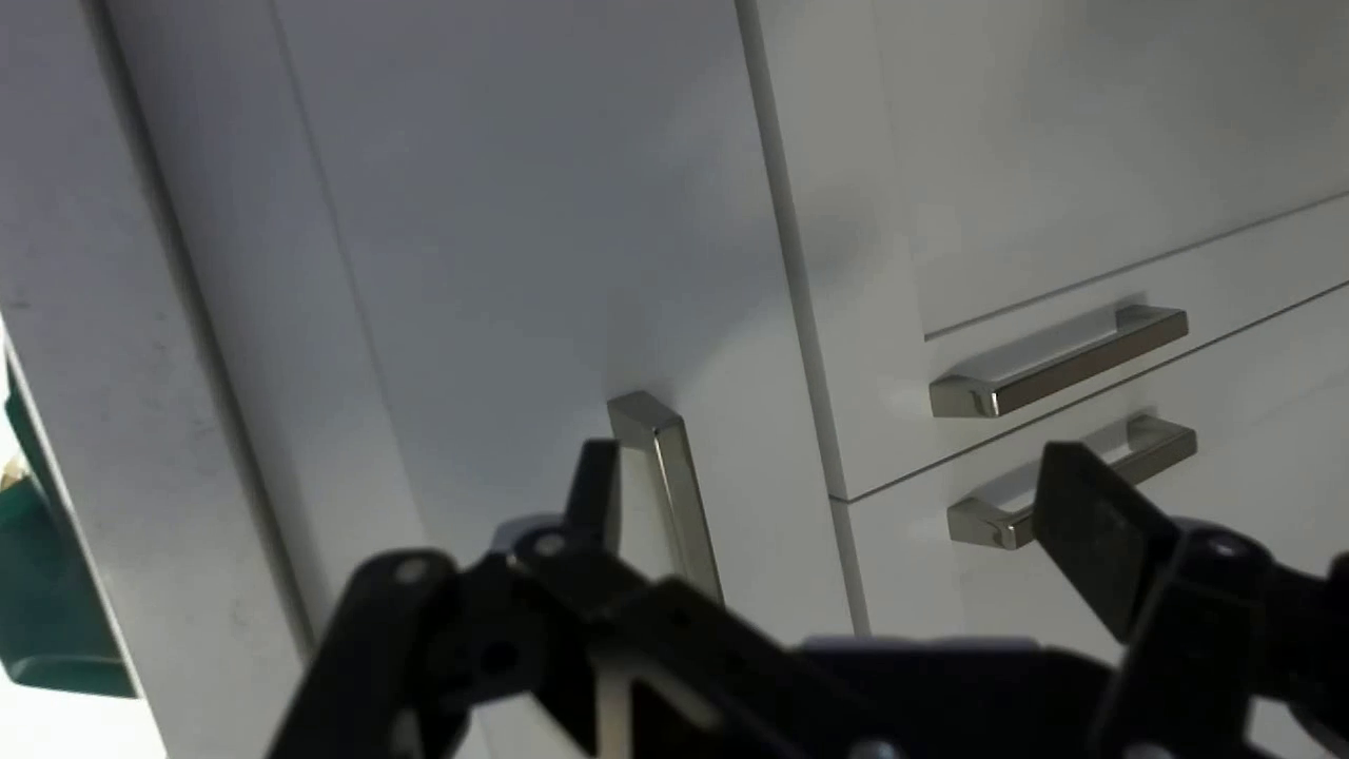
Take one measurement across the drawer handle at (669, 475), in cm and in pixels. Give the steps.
True size ≈ 7.7 cm
Edge pixels: (632, 392), (722, 594)
Apparent size = sqrt((722 - 632)^2 + (594 - 392)^2) = 221 px
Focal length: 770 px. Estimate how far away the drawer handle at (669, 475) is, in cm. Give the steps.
Distance from the camera = focal length * true size / apparent size = 770 * 7.7 / 221 = 26.8 cm
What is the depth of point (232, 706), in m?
0.216
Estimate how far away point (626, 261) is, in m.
0.280
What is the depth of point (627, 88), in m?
0.277
